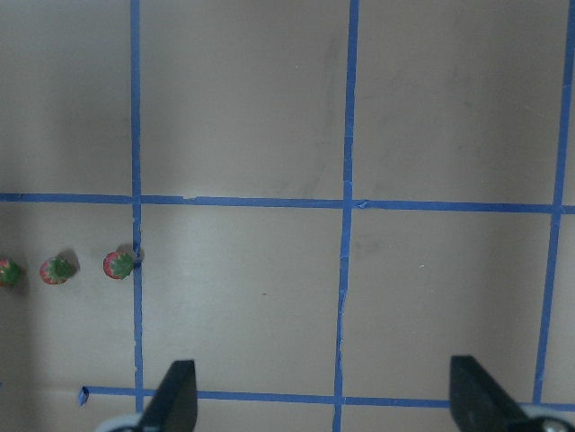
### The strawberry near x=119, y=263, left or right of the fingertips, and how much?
0.203 m left

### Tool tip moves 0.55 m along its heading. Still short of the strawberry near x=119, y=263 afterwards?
no

